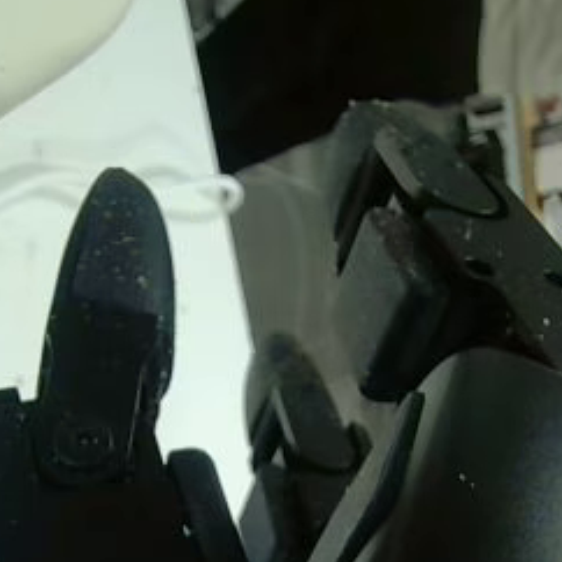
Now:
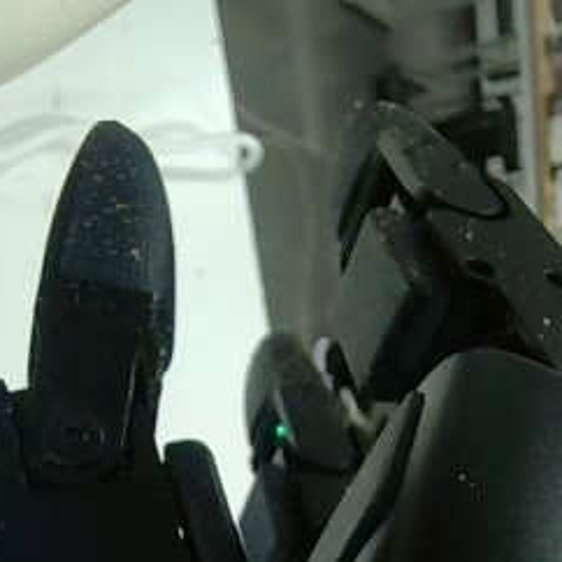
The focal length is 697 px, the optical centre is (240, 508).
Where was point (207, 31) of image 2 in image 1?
[187, 79]
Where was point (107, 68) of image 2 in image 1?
[89, 117]
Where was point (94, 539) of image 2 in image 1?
moved
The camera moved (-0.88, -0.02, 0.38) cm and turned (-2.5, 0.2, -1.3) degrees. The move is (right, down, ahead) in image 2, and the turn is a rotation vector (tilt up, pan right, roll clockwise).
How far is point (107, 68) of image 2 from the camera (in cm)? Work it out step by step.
In image 1: (89, 117)
Lens distortion: small
Without the rotation = (89, 117) rotated by (2.5, -0.2, 1.3) degrees = (92, 72)
Shift in x = 92 - 107 = -15 px
Pixels from centre = 92 - 240 = -148 px
Depth = (focal length * move right - pixels from centre * move ahead) / shift = (697 * (-0.88) - (-148) * 0.38) / (-15) = (-613.36 - (-56.24)) / (-15) = -557.12 / (-15) = 37.1 cm
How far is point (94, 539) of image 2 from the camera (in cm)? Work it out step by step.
In image 1: it moved, so can't triangulate
Depth ≈ 7.8 cm
